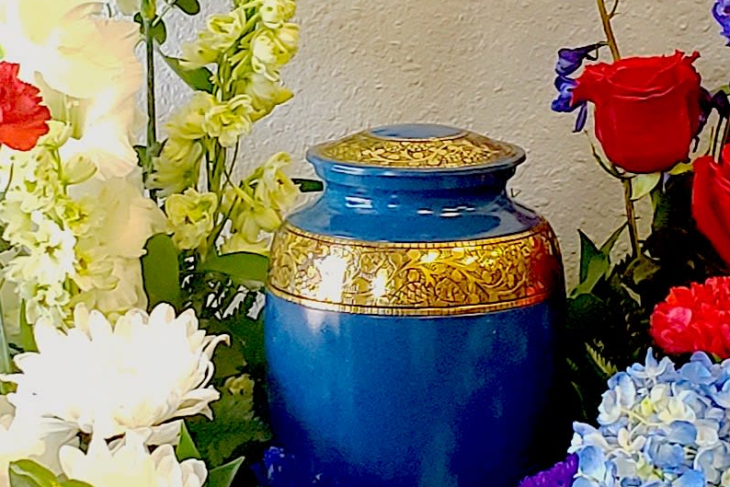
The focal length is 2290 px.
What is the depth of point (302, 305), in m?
1.282
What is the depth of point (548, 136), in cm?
151.5
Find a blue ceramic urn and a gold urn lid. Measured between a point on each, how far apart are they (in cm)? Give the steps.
Blue ceramic urn: pixel (412, 335), depth ≈ 125.9 cm
Gold urn lid: pixel (416, 150), depth ≈ 129.5 cm
Offset across the image ≈ 10.3 cm
Depth offset = 129.5 - 125.9 = 3.6 cm
Straight-line distance = √(offset across the image² + depth offset²) = √(10.3² + 3.6²) = 10.9 cm
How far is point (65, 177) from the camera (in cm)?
119.5
